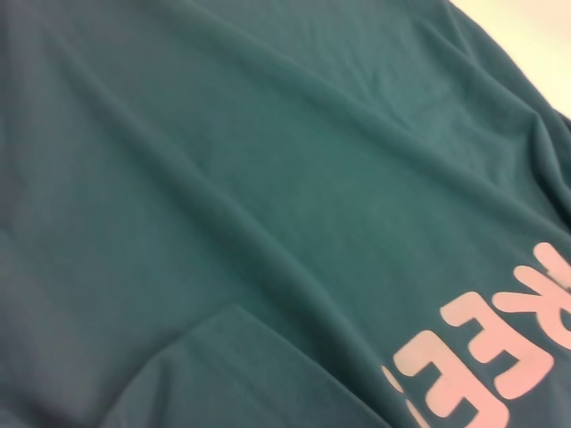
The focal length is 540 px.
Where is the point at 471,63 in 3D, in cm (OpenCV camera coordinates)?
(14.4, -11.6, 41.1)

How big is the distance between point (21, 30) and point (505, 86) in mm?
328

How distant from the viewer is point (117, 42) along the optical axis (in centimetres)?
32.7

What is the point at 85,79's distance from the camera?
29.5 cm

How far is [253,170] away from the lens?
29.7cm

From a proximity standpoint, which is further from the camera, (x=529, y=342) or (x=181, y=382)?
(x=529, y=342)

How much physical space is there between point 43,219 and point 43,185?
18 mm

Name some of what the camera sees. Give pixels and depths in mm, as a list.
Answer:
- letters (525,361): 271 mm

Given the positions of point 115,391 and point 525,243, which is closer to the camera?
point 115,391

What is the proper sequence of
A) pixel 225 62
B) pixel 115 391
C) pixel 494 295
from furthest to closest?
1. pixel 225 62
2. pixel 494 295
3. pixel 115 391

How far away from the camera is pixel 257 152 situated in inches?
12.06

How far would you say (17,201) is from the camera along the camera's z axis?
239mm

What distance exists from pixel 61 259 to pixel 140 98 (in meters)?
0.112

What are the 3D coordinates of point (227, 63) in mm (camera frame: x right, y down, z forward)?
(-33, -97, 344)

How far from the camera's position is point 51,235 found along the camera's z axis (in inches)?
9.28

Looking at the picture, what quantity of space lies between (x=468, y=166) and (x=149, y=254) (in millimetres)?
211

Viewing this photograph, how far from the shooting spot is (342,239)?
11.29 inches

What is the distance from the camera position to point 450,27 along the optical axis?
0.439 meters
